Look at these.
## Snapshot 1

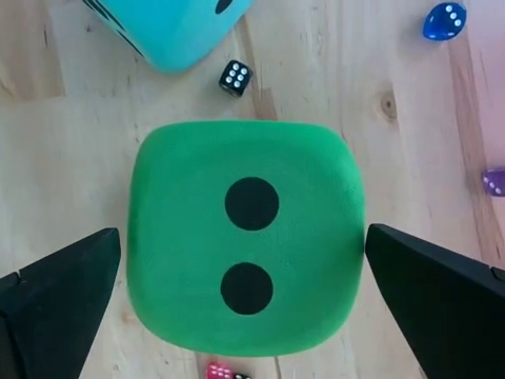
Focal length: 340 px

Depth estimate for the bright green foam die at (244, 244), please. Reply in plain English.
Depth: 4.3 inches.
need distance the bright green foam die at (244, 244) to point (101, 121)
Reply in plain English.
They're about 4.6 inches apart.
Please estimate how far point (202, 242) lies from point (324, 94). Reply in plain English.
Roughly 4.7 inches.
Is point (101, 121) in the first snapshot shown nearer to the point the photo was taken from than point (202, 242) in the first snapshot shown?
No
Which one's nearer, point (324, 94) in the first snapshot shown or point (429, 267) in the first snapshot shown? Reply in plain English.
point (429, 267) in the first snapshot shown
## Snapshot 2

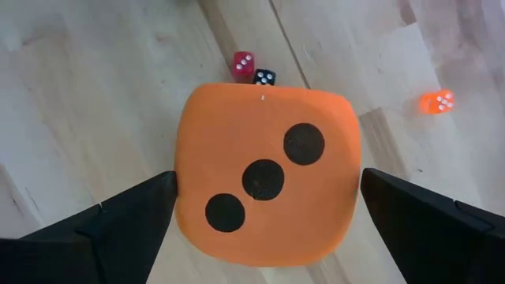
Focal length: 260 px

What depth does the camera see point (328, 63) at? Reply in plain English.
The depth is 7.0 inches.
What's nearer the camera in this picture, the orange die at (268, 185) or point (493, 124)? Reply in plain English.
The orange die at (268, 185) is nearer.
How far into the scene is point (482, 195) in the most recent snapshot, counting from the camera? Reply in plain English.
It's 7.5 inches away.
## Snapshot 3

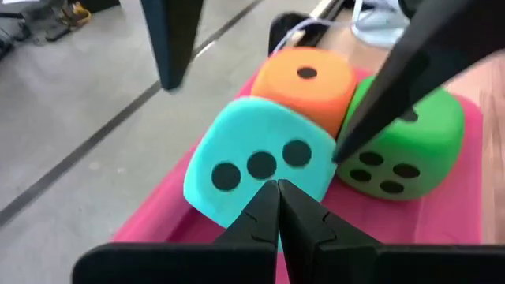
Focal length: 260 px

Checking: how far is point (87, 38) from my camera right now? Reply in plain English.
That's 83.5 inches.
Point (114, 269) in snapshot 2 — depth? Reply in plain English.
I'd estimate 2.6 inches.
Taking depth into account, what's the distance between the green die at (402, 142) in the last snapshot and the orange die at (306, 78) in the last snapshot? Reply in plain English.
My estimate is 3.4 inches.
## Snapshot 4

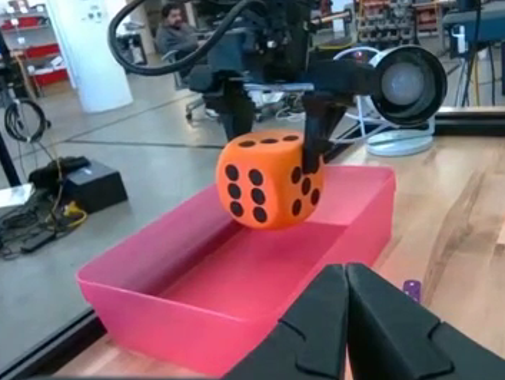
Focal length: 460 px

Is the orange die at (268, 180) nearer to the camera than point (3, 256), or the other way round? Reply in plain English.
Looks like the orange die at (268, 180).
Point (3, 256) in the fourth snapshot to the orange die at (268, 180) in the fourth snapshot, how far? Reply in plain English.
Close to 113.4 inches.
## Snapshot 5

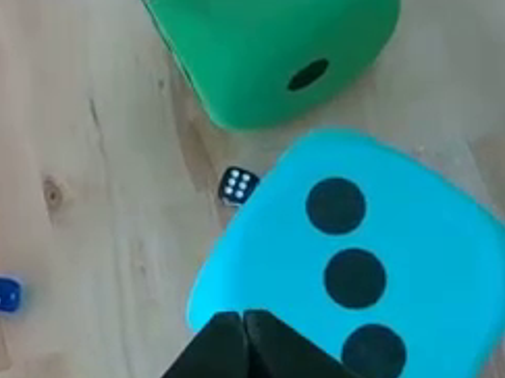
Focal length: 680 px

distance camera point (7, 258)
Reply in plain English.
11.2 inches.
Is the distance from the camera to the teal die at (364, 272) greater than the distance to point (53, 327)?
No
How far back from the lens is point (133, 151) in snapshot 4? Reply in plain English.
Approximately 175.6 inches.
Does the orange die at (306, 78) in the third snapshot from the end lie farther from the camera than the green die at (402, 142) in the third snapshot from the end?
Yes
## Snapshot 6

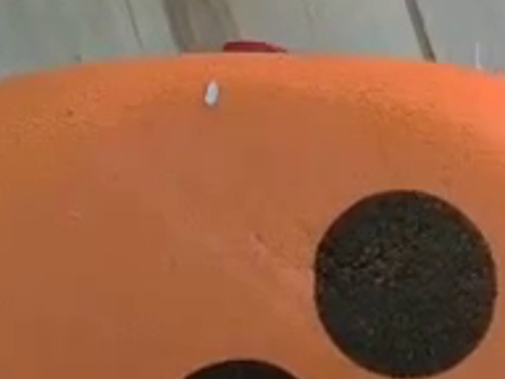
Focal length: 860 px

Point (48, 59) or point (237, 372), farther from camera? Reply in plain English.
Looks like point (48, 59).
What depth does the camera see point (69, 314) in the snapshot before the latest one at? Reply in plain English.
Somewhere near 10.8 inches.
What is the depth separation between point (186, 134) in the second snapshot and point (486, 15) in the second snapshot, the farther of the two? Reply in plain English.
It's 2.7 inches farther away.
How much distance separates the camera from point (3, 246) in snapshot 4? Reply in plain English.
It's about 116.6 inches away.
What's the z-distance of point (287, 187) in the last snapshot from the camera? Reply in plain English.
The camera is 3.1 inches from point (287, 187) in the last snapshot.
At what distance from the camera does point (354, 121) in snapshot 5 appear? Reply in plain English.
Point (354, 121) in snapshot 5 sits about 11.2 inches away.
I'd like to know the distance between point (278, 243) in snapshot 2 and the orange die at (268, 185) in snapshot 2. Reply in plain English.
1.0 inches or so.
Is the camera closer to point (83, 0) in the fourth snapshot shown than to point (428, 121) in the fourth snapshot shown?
No
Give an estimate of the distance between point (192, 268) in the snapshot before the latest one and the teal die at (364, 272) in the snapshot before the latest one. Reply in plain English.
approx 4.0 inches
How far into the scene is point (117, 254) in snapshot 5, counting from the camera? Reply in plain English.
11.0 inches, roughly.
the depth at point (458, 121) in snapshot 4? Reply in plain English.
Roughly 27.8 inches.
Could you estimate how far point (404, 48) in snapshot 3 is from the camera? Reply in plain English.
About 3.5 inches from the camera.
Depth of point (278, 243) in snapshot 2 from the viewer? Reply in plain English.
Its depth is about 4.3 inches.
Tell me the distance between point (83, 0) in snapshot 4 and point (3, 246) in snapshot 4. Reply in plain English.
128.5 inches or so.
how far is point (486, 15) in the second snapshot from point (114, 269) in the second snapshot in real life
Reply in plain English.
About 10.0 inches apart.
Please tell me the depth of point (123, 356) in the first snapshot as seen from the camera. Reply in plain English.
It's 7.2 inches away.
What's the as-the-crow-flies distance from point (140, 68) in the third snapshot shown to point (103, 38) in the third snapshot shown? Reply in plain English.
Roughly 24.0 inches in a straight line.
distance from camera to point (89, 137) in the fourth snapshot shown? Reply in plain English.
Point (89, 137) in the fourth snapshot shown sits about 203.0 inches away.
